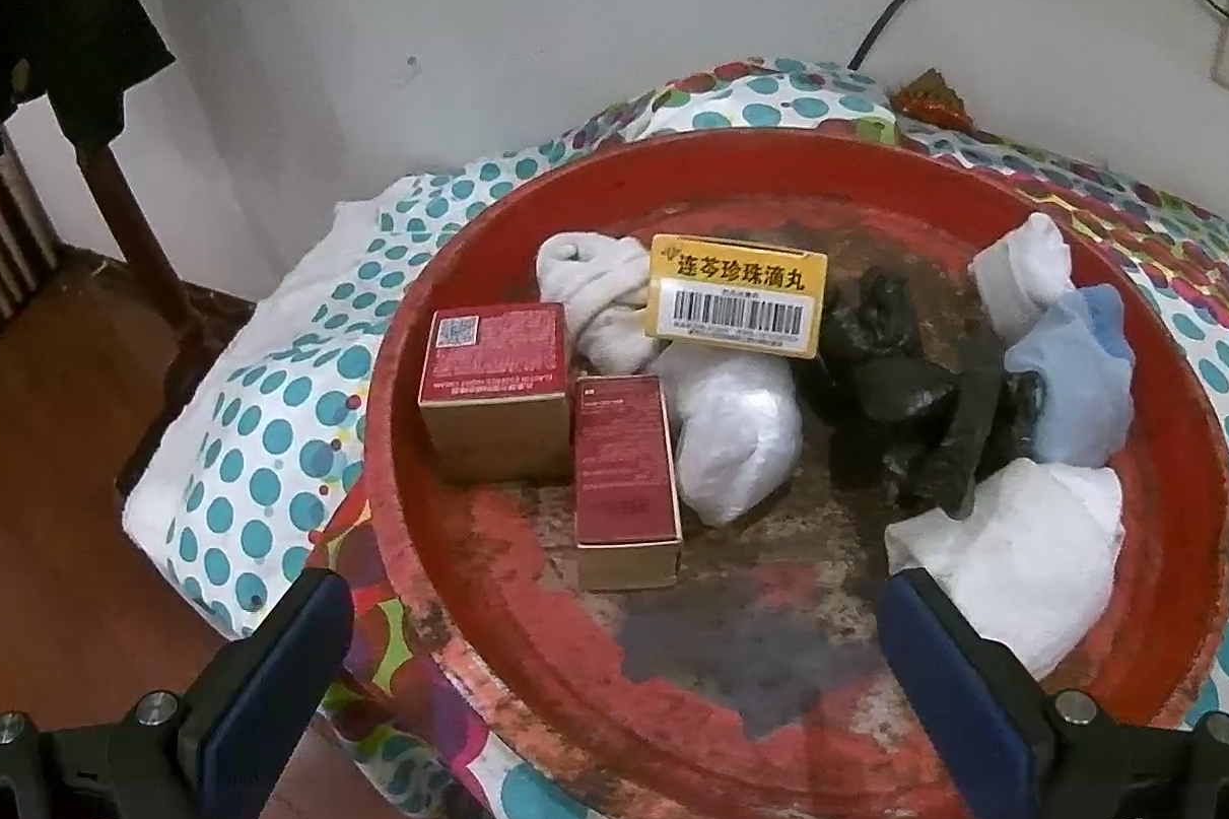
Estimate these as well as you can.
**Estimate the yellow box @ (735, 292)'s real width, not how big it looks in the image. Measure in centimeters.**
Roughly 3.0 cm

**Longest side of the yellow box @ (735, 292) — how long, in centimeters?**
Roughly 4.9 cm

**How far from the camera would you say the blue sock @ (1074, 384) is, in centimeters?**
Roughly 16.4 cm

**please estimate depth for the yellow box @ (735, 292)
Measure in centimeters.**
Roughly 17.2 cm

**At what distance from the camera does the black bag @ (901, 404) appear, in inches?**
Roughly 6.3 in

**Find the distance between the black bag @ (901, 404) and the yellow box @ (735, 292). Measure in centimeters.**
Roughly 5.7 cm

